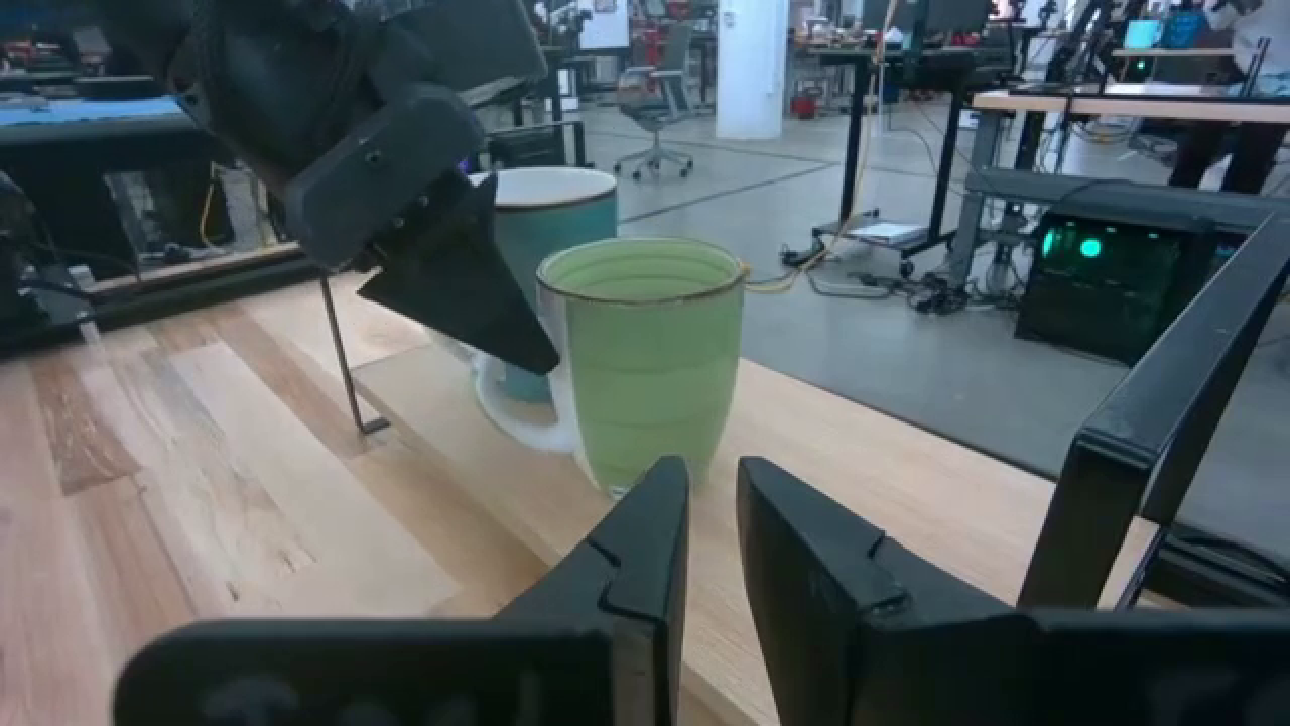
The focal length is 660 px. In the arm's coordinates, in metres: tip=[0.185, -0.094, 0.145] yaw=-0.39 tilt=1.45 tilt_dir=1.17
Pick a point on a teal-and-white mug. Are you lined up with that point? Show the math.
Teal-and-white mug: at (555, 222)
Spot straight below the gripper: below the image
Offset right in the image ≈ -0.056 m
Offset up in the image ≈ 0.232 m
Image right, in the arm's axes = (cos(yaw), sin(yaw)) = (cos(-0.39), sin(-0.39)) = (0.925, -0.380)
Image up, in the arm's axes = (-sin(yaw), cos(yaw)) = (0.380, 0.925)
Move = offset right × image right + offset up × image up = -0.056 × (0.925, -0.380) + 0.232 × (0.380, 0.925) = (0.036, 0.236) m
Target = tip + move = (0.185, -0.094) + (0.036, 0.236) = (0.221, 0.142) m
Length of the move = √(0.036² + 0.236²) = 0.239 m
Lined up (within 0.02 m)? 0.239 ≥ 0.02, so no
